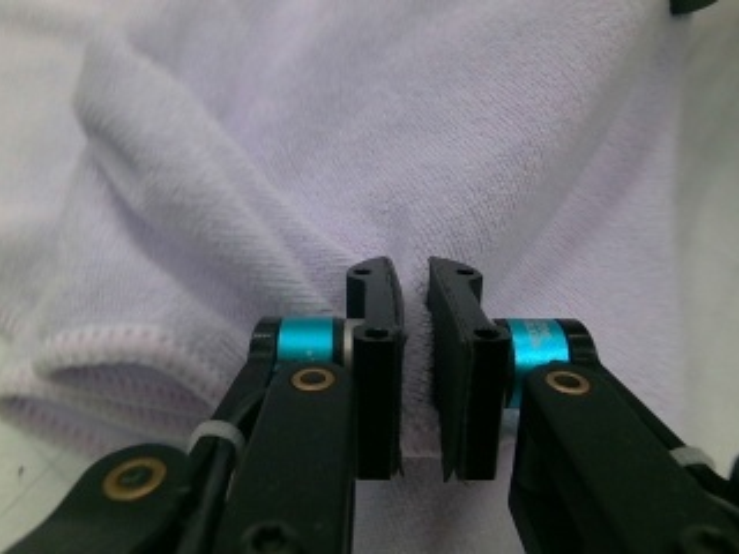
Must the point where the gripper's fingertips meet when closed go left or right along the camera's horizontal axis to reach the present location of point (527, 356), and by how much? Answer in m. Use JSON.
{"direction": "right", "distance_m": 0.018}

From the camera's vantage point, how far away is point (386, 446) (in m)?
0.082

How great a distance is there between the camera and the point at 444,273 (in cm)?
9.9

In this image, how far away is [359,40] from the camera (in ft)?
0.540

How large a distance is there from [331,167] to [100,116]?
6.5 centimetres

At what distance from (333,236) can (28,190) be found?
0.108 metres

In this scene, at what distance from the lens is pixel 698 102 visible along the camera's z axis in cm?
18.4

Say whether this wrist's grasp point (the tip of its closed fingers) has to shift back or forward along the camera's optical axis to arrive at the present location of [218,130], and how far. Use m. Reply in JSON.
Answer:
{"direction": "forward", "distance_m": 0.022}

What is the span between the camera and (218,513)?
0.053 meters

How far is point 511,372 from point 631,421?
0.020m

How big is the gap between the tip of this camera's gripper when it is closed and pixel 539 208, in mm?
49

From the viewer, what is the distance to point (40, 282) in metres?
0.132

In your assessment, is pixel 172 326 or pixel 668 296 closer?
pixel 172 326

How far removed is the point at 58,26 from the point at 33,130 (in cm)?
5.6

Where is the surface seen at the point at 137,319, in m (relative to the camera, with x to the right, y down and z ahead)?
(-0.045, 0.008, 0.096)

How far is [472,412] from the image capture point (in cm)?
7.8

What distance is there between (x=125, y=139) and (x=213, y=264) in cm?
4.8

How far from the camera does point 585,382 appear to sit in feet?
0.236

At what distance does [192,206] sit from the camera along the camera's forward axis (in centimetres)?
11.2

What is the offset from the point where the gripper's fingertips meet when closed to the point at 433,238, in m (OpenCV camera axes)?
(0.007, -0.016, 0.001)

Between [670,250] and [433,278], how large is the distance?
0.297 feet

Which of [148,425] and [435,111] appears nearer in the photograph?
[148,425]

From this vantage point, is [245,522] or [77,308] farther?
[77,308]

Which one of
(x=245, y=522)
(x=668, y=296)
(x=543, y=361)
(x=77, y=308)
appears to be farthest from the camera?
(x=668, y=296)

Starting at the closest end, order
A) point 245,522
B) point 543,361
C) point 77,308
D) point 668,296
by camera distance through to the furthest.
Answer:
point 245,522
point 543,361
point 77,308
point 668,296

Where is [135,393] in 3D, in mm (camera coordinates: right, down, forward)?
(-45, 23, 96)

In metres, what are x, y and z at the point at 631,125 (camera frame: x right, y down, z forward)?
(0.085, -0.049, 0.164)
